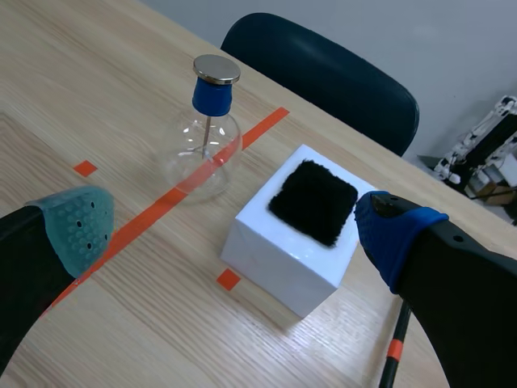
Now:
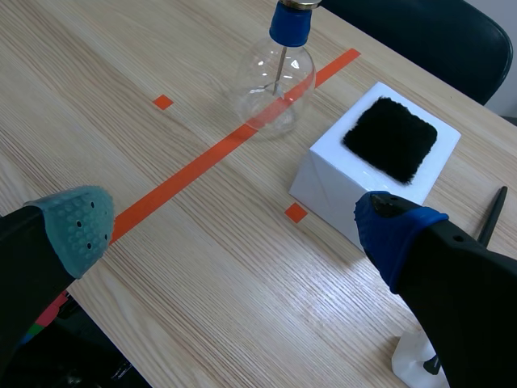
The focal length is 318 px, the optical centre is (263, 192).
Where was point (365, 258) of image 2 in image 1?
[301, 321]
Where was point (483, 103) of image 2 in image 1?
[401, 155]
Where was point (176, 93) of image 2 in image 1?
[100, 158]
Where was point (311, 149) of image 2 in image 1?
[237, 217]
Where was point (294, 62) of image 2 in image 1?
[219, 129]
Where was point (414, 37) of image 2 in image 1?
[337, 96]
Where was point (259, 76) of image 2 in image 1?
[185, 142]
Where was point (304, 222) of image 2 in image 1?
[237, 289]
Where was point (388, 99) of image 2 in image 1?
[312, 161]
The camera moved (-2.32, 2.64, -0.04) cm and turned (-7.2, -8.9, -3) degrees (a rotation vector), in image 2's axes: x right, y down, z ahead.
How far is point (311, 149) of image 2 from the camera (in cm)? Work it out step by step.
In image 1: (237, 217)
Lens distortion: small
Without the rotation = (237, 217) rotated by (7.2, 8.9, 3) degrees = (286, 177)
Disparity in y = 177 − 149 = 28 px
Pixels from centre = 177 − 192 = -15 px
Depth = (focal length × move down − pixels from centre × move ahead) ÷ disparity = (318 × 2.64 − (-15) × (-0.04)) ÷ 28 = (839.52 − 0.6) ÷ 28 = 838.92 ÷ 28 = 30.0 cm
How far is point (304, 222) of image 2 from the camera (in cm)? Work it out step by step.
In image 1: (237, 289)
Lens distortion: small
Without the rotation = (237, 289) rotated by (7.2, 8.9, 3) degrees = (283, 246)
Disparity in y = 246 − 222 = 24 px
Pixels from centre = 246 − 192 = 54 px
Depth = (focal length × move down − pixels from centre × move ahead) ÷ disparity = (318 × 2.64 − 54 × (-0.04)) ÷ 24 = (839.52 − (-2.16)) ÷ 24 = 841.68 ÷ 24 = 35.1 cm
